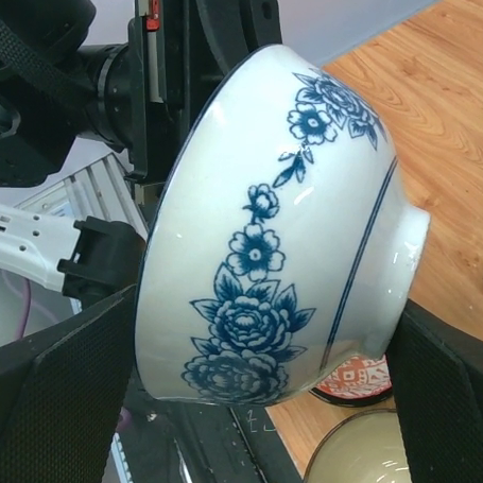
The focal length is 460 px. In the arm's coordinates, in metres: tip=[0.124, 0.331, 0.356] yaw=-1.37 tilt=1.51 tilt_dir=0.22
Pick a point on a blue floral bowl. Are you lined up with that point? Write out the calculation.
Blue floral bowl: at (287, 239)
Where the gripper would land if lowered straight down: (260, 297)
Offset right in the picture ~ 0.021 m
Offset up in the picture ~ -0.014 m (measured parallel to the ground, though from here the point appears above the landing spot)
Picture right, in the arm's axes = (cos(yaw), sin(yaw)) = (cos(-1.37), sin(-1.37)) = (0.199, -0.980)
Picture up, in the arm's axes = (-sin(yaw), cos(yaw)) = (0.980, 0.199)
Move = offset right * picture right + offset up * picture up = 0.021 * (0.199, -0.980) + (-0.014) * (0.980, 0.199) = (-0.010, -0.023) m
New position = tip + move = (0.124, 0.331) + (-0.010, -0.023) = (0.114, 0.308) m
Distance to move = sqrt((-0.010)**2 + (-0.023)**2) = 0.025 m
Lined up (within 0.02 m)? 0.025 >= 0.02, so no
